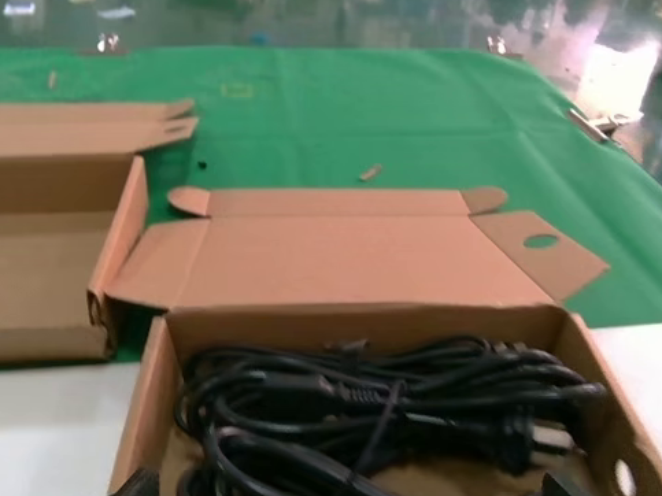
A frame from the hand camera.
**What's the z-distance of the spot at pixel [147, 36] from the camera?
(1) 425 cm
(2) 301 cm**
(2)

**Nearer to camera: the spot at pixel [631, 380], or the spot at pixel [246, 117]?
(1) the spot at pixel [631, 380]
(2) the spot at pixel [246, 117]**
(1)

**What depth does the camera see the spot at pixel [78, 10] at?
(1) 329 cm
(2) 151 cm
(3) 70 cm**
(1)

